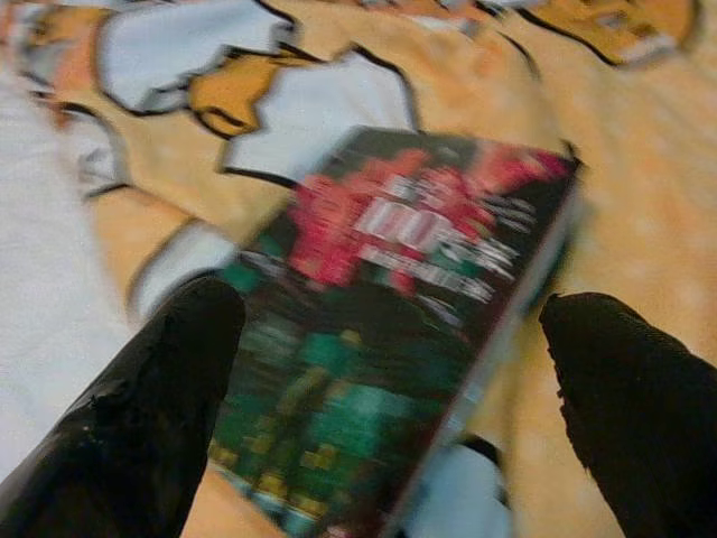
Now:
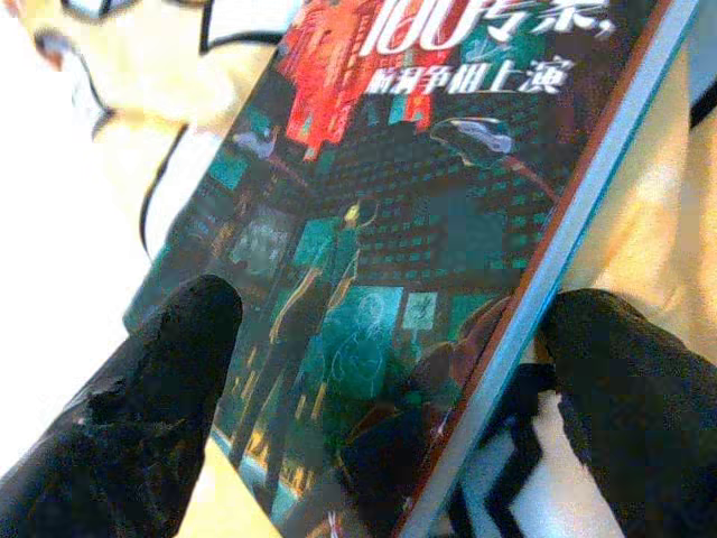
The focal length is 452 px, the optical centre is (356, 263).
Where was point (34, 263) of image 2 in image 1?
[21, 283]
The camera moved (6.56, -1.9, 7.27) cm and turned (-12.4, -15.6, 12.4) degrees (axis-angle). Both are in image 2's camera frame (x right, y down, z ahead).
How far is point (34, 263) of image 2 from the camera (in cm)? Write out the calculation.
Match in image 1: (21, 283)
Lens distortion: small
With the camera's turn undone = (21, 283) rotated by (12.4, 15.6, -12.4) degrees = (183, 239)
Shift in x = 183 - 34 = 149 px
Pixels from centre = 183 - 356 = -173 px
Depth = (focal length × move right - pixels from centre × move ahead) / shift = (452 × 6.56 - (-173) × 7.27) / 149 = (2965.12 - (-1257.71)) / 149 = 4222.83 / 149 = 28.3 cm
